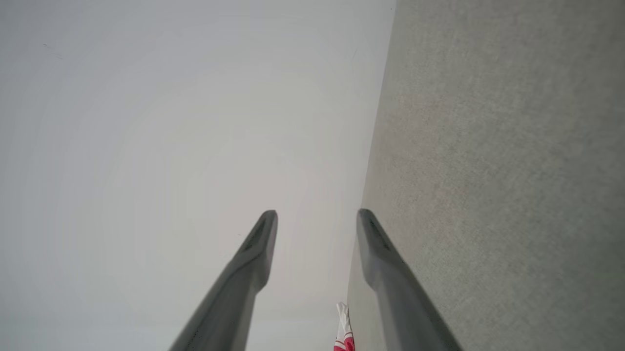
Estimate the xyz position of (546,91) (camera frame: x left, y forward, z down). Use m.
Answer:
(-0.117, 0.116, -0.041)

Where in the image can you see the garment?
[343,336]

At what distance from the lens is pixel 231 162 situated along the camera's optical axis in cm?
62.6

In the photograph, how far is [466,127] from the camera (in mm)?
172

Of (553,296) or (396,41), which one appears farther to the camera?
(396,41)

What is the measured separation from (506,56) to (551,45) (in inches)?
1.03

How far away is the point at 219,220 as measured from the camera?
0.670 metres

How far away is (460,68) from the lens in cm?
17.7

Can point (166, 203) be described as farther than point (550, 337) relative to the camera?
Yes

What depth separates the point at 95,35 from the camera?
46.4cm

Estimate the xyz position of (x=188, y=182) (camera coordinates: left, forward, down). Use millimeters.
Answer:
(316, 620, 22)

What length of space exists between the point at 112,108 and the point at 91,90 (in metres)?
0.051

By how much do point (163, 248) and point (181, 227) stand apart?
103 millimetres

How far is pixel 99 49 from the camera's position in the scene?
0.475 metres

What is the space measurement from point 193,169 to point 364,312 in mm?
518

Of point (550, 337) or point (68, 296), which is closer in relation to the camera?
point (550, 337)

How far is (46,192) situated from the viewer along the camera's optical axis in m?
0.581

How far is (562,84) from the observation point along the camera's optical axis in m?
0.108
